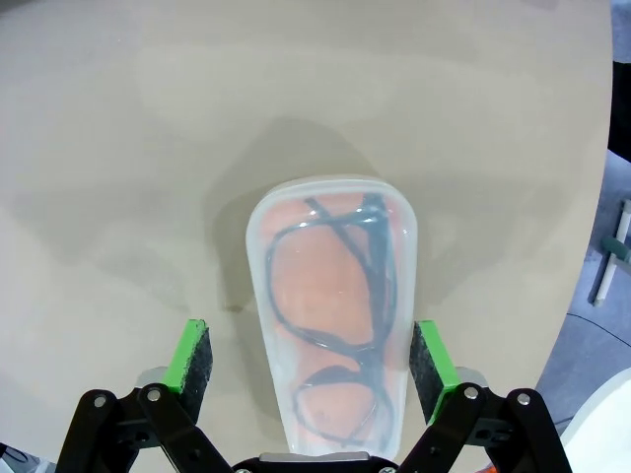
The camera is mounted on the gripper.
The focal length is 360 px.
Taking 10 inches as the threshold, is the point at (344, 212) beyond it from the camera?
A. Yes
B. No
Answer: B.
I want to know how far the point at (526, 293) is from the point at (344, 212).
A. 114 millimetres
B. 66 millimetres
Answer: A.
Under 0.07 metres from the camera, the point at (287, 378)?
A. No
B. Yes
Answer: A.
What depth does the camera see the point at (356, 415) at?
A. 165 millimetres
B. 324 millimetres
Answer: A.
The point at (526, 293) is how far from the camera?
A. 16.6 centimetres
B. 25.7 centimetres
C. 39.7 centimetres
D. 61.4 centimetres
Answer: A.
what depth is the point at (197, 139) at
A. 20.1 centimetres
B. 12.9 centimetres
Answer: B.
